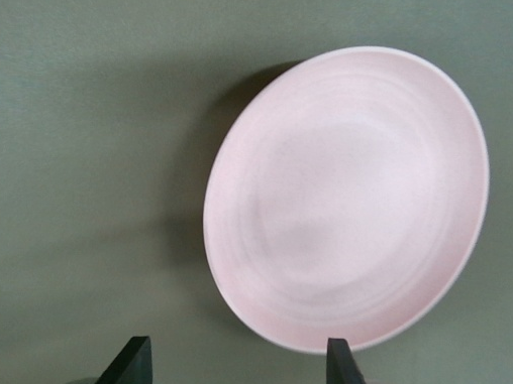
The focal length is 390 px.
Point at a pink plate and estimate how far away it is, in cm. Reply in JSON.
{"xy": [345, 198], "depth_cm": 27.4}
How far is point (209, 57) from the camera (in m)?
0.225
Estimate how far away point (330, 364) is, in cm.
14.7
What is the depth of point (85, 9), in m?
0.200
